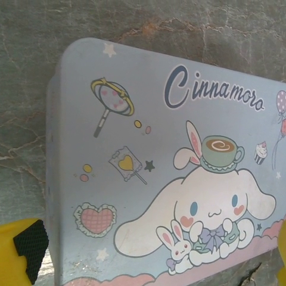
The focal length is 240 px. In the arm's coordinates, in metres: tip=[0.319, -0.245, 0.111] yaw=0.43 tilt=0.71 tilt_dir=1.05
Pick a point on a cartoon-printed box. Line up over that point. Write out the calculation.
Cartoon-printed box: pixel (174, 148)
Going straight down, the gripper lands at: (133, 212)
Gap right in the picture ≈ 0.024 m
Gap up in the picture ≈ 0.030 m
Picture right, in the arm's axes = (cos(yaw), sin(yaw)) = (cos(0.43), sin(0.43)) = (0.909, 0.417)
Picture up, in the arm's axes = (-sin(yaw), cos(yaw)) = (-0.417, 0.909)
Move = gap right · picture right + gap up · picture up = 0.024 · (0.909, 0.417) + 0.030 · (-0.417, 0.909) = (0.009, 0.037) m
Target = tip + move = (0.319, -0.245) + (0.009, 0.037) = (0.328, -0.208) m
Distance to move = √(0.009² + 0.037²) = 0.038 m
Lined up to begin with (within 0.02 m)? 0.038 ≥ 0.02, so no
